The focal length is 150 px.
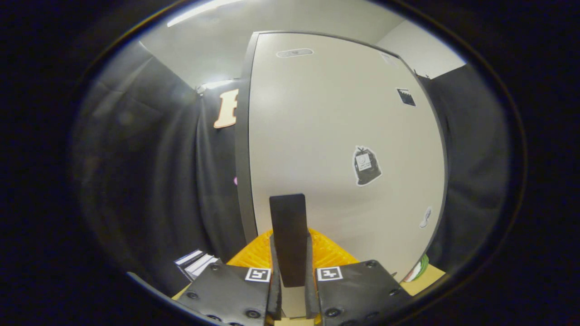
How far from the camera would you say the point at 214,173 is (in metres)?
0.703

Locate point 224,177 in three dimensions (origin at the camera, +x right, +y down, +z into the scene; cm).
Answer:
(-35.4, 5.0, 70.6)

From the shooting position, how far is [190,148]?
684 millimetres

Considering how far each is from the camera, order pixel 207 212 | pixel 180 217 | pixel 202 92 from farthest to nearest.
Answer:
pixel 202 92
pixel 207 212
pixel 180 217

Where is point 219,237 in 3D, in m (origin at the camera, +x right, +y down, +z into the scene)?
(-0.406, 0.437, 0.660)

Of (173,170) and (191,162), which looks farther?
(191,162)

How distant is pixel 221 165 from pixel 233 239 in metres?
0.465

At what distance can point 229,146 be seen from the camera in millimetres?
730

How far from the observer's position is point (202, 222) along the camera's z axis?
658mm

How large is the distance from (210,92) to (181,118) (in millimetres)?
362

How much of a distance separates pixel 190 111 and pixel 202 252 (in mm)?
872

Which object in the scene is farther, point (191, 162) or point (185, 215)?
point (191, 162)

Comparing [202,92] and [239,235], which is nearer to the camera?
[239,235]

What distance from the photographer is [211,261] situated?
0.339m

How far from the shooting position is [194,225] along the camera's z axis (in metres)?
0.609

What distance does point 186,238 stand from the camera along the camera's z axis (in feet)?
1.739

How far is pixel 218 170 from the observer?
0.710m

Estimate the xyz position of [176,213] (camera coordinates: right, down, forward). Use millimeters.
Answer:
(-580, 256, 529)

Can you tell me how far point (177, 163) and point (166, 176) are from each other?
0.368 feet

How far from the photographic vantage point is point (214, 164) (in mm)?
712

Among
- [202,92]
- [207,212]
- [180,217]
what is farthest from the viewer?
[202,92]

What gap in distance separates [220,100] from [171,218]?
0.849m

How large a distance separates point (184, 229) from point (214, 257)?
34.2 centimetres
